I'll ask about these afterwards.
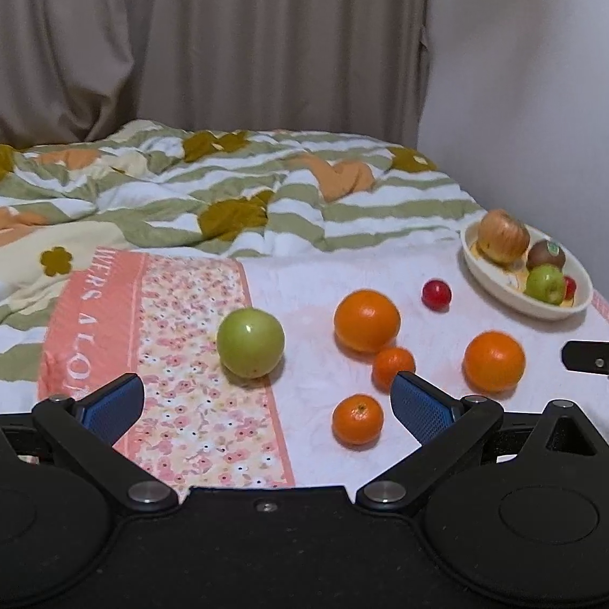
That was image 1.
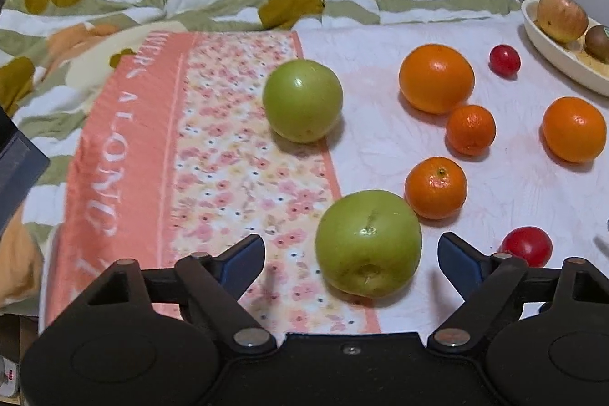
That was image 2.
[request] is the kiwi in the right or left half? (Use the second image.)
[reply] right
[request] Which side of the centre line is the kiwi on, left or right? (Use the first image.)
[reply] right
